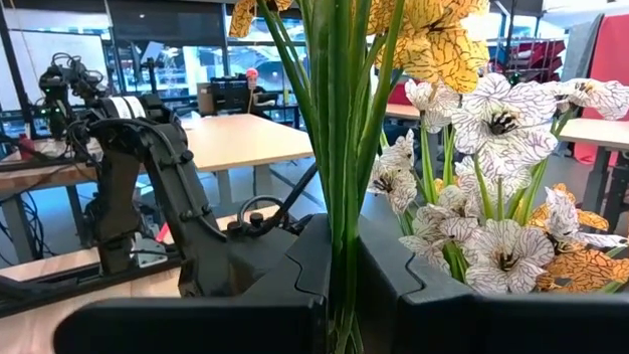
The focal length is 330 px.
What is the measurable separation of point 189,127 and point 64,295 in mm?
2071

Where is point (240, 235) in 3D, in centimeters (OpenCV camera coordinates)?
(-6.7, 5.4, 29.7)

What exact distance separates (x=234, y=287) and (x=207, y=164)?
1.215 metres

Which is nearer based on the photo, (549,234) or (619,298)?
(619,298)

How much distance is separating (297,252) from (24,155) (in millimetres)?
1955

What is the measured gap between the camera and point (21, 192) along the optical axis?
4.246ft

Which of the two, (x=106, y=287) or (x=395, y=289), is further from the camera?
(x=106, y=287)

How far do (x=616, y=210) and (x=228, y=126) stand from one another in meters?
2.565

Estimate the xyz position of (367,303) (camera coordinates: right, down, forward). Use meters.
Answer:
(0.013, 0.031, 0.081)

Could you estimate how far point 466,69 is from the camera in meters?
0.101

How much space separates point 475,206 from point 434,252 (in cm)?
2.7

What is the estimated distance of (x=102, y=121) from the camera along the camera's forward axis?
361mm

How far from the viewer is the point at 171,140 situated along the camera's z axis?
0.357 m

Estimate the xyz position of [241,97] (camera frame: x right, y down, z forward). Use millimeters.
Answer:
(-855, -939, 3819)

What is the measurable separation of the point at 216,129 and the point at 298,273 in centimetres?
241.1

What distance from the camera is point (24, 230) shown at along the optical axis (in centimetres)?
133.5

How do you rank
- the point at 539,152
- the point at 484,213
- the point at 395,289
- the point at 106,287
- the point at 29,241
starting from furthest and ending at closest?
the point at 29,241
the point at 106,287
the point at 484,213
the point at 539,152
the point at 395,289

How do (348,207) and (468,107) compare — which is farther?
(468,107)

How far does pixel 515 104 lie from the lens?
4.56 inches

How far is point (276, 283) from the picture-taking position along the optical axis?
62 mm

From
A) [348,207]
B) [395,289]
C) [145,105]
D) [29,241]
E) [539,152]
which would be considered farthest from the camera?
[29,241]

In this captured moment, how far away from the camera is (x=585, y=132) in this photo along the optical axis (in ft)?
5.545

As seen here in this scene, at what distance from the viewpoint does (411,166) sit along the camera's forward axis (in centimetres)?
16.5
